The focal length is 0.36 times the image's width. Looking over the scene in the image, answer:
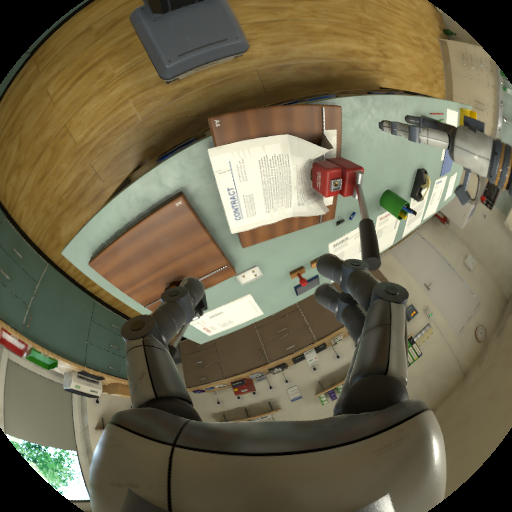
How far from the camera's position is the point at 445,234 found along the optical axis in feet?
7.937

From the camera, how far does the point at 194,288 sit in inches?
4.57

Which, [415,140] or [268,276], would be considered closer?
[415,140]

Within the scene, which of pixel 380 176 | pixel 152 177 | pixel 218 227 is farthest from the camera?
pixel 380 176

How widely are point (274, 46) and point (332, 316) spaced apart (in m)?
2.565

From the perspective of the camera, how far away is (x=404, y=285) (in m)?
2.322

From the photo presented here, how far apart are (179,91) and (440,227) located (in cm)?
480.4

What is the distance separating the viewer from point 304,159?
33.6cm

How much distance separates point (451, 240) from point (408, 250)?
49.50 inches

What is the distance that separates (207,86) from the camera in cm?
74.3

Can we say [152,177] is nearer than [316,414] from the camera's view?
Yes

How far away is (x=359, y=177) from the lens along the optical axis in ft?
1.040

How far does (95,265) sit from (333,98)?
726 mm

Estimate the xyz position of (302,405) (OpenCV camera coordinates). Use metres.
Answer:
(0.617, 1.984, 1.851)

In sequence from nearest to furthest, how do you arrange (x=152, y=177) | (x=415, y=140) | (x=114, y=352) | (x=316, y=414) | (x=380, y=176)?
(x=415, y=140), (x=152, y=177), (x=380, y=176), (x=114, y=352), (x=316, y=414)

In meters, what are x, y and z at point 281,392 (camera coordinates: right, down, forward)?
(0.350, 1.876, 2.058)

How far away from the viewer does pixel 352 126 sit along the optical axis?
36.1cm

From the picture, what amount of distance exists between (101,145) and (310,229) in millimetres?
1305

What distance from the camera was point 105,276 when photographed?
15.42 inches

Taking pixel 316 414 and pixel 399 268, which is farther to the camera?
pixel 399 268

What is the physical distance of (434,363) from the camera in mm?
1413

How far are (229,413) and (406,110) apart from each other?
3.387 m

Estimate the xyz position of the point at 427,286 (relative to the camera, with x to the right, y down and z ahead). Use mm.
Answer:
(2851, 507, 2124)
